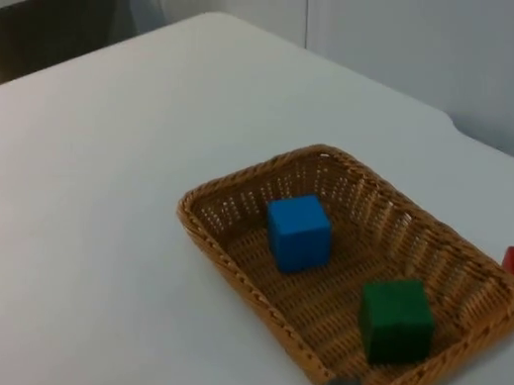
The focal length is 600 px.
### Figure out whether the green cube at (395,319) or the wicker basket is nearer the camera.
the green cube

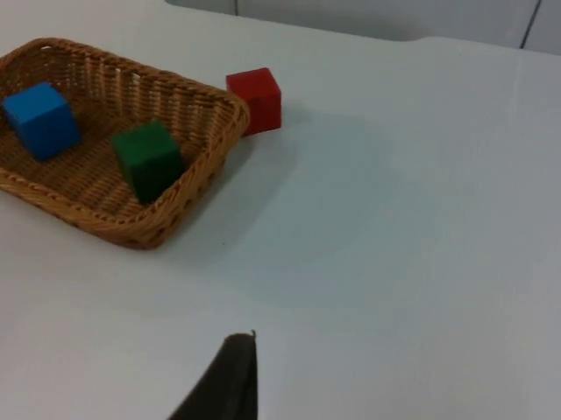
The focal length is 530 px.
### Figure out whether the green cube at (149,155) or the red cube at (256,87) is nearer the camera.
the green cube

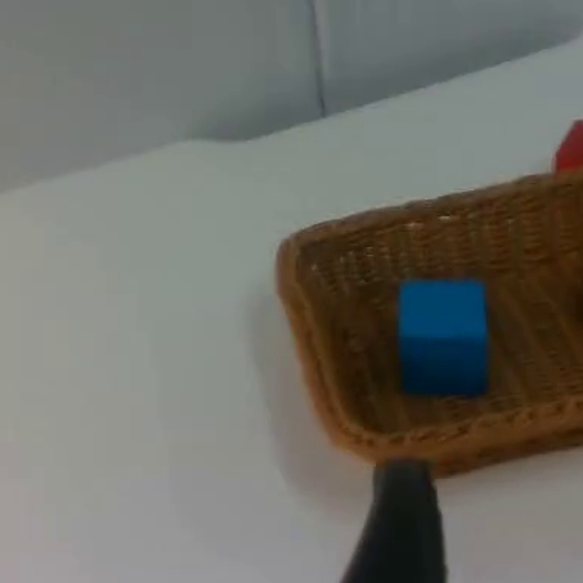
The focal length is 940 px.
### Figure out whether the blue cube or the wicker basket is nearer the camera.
the blue cube

